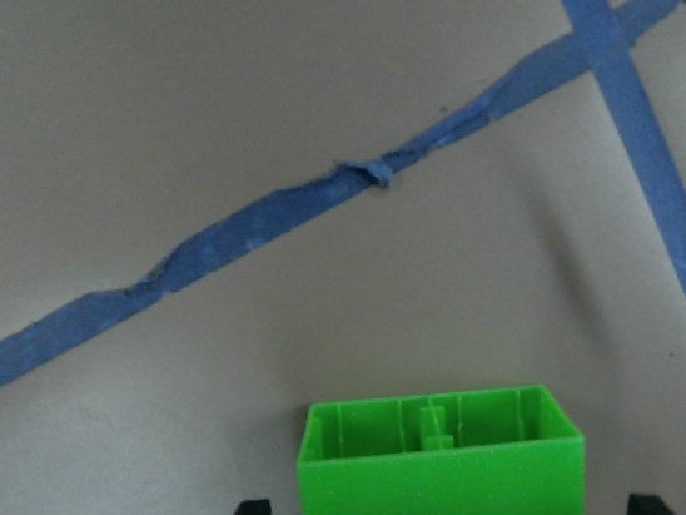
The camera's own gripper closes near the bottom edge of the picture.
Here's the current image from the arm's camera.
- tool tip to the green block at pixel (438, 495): 37 millimeters
